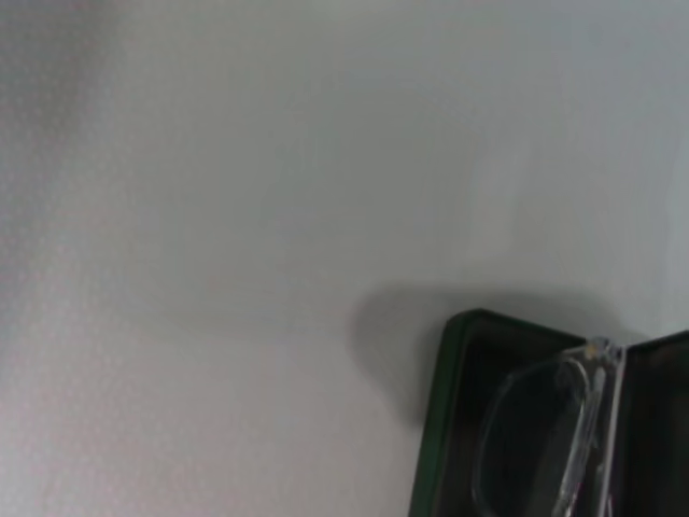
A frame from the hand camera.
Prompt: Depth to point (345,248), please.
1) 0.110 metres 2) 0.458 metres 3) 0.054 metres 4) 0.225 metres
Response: 4)

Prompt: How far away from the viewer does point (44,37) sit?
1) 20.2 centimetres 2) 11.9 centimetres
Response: 1)

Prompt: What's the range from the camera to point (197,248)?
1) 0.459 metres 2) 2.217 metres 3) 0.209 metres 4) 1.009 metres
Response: 3)

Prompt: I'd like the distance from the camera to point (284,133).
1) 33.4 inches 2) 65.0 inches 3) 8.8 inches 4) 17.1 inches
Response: 3)

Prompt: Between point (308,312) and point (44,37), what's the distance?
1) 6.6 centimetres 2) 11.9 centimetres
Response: 2)

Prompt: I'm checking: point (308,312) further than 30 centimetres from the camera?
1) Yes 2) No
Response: 2)

